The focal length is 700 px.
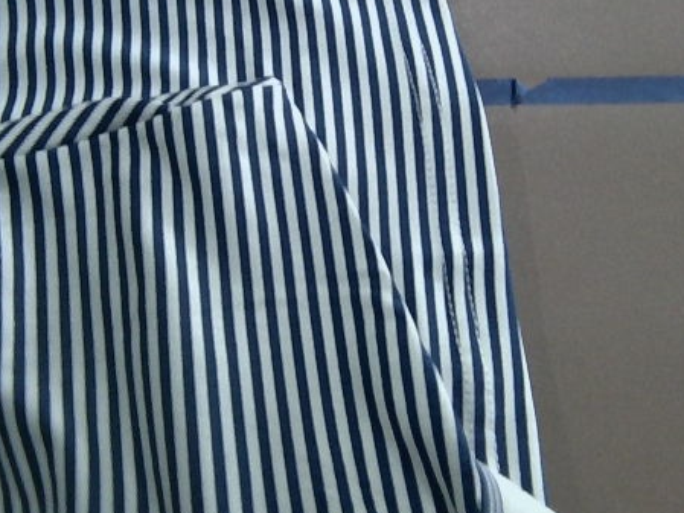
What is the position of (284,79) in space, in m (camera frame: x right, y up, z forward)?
(-0.019, 0.057, 0.225)

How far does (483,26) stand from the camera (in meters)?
0.243

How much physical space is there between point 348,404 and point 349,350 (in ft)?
0.048

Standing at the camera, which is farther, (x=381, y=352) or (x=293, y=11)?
(x=293, y=11)

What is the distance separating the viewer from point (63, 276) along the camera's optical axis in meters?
0.202

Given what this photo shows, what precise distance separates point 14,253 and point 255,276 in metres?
0.071

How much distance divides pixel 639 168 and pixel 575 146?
0.84 inches

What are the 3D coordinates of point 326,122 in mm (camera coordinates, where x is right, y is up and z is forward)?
(-5, 42, 221)

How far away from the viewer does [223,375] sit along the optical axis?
0.196 m

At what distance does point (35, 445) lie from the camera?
0.621ft

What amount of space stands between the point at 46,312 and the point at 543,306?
149 millimetres

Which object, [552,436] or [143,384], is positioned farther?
[552,436]

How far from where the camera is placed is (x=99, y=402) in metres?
0.195

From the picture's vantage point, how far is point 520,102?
0.237 m

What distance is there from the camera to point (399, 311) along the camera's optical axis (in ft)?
0.664

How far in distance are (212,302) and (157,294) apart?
0.62 inches

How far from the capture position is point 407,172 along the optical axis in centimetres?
22.1

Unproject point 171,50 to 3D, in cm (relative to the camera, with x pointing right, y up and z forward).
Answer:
(-5.6, 6.8, 22.6)

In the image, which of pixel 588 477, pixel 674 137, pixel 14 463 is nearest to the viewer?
pixel 14 463

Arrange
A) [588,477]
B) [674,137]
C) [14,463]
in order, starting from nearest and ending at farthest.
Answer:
1. [14,463]
2. [588,477]
3. [674,137]

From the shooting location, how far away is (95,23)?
0.226 m

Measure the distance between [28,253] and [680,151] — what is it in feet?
0.685

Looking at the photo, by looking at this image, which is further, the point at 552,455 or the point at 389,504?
the point at 552,455
